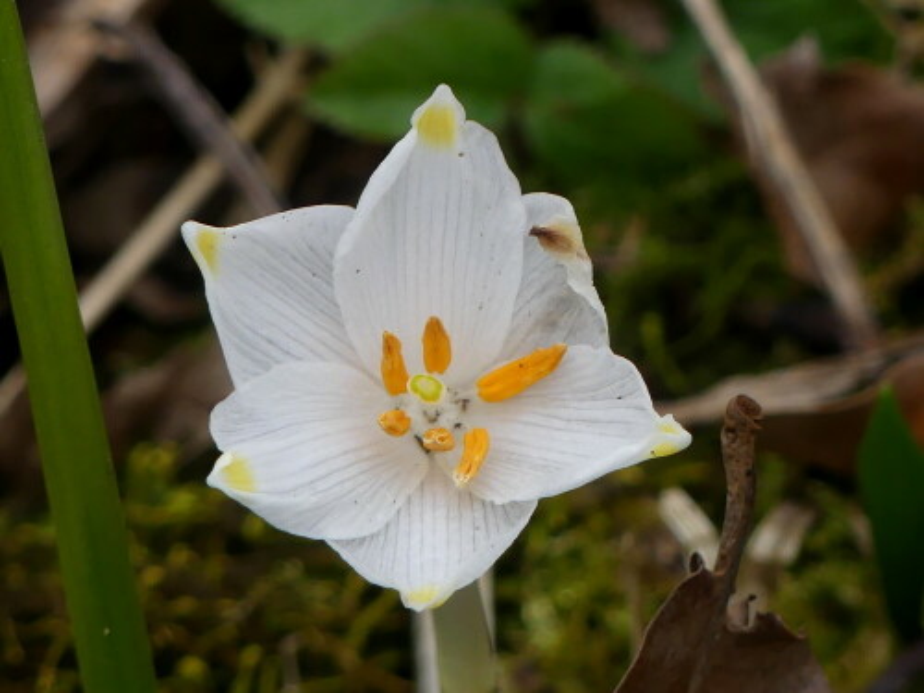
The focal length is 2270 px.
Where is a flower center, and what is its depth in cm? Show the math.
Location: (451, 403)
Edges: (379, 416), (560, 361)
Span in pixels = sqrt((560 - 379)**2 + (416 - 361)**2) = 189 px
Actual span ~ 1.4 cm
Depth = focal length * actual span / span in pixels = 2270 * 1.4 / 189 = 16.8 cm
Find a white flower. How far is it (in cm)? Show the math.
Location: (420, 363)
Edges: (416, 111), (453, 588)
Span in pixels = sqrt((453 - 416)**2 + (588 - 111)**2) = 478 px
Actual span ~ 3.6 cm
Depth = focal length * actual span / span in pixels = 2270 * 3.6 / 478 = 17.1 cm
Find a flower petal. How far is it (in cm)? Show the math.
Location: (435, 244)
Edges: (416, 370), (453, 97)
Span in pixels = sqrt((453 - 416)**2 + (370 - 97)**2) = 275 px
Actual span ~ 2.1 cm
Depth = focal length * actual span / span in pixels = 2270 * 2.1 / 275 = 17.3 cm
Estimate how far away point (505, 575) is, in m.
0.23
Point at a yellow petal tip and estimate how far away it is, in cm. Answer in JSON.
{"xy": [440, 119], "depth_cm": 16.8}
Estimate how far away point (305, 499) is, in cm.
16.2
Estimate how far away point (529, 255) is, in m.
0.17
